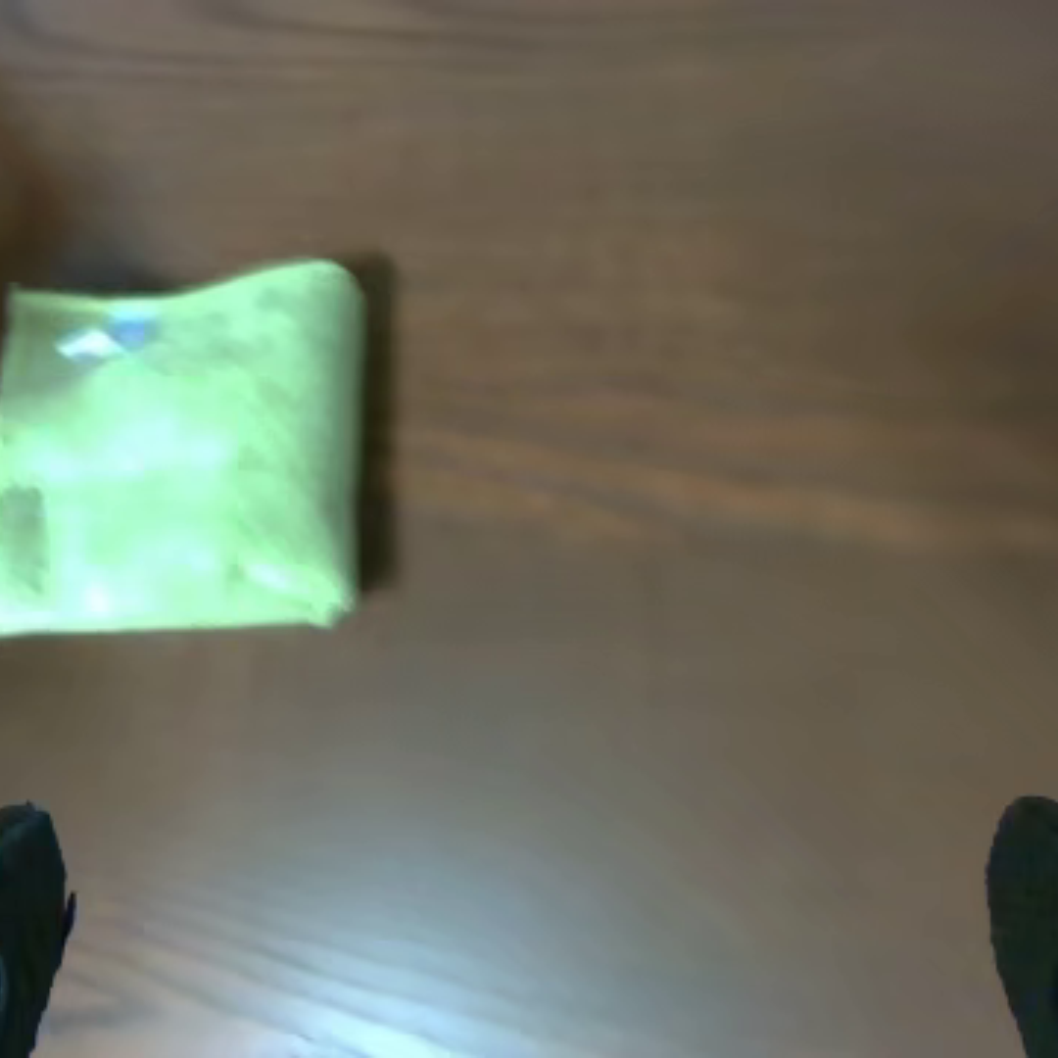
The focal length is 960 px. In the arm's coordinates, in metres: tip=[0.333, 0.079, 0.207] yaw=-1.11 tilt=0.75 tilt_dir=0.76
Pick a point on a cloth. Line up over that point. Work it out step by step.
Cloth: at (151, 456)
Where the gripper would land: (698, 822)
Gap right in the image ≈ -0.178 m
Gap up in the image ≈ 0.121 m
Image right, in the arm's axes = (cos(yaw), sin(yaw)) = (cos(-1.11), sin(-1.11)) = (0.445, -0.896)
Image up, in the arm's axes = (-sin(yaw), cos(yaw)) = (0.896, 0.445)
Move = gap right × image right + gap up × image up = -0.178 × (0.445, -0.896) + 0.121 × (0.896, 0.445) = (0.029, 0.213) m
Target = tip + move = (0.333, 0.079) + (0.029, 0.213) = (0.362, 0.292) m
Distance to move = √(0.029² + 0.213²) = 0.215 m
Lined up already (within 0.02 m)? 0.215 ≥ 0.02, so no
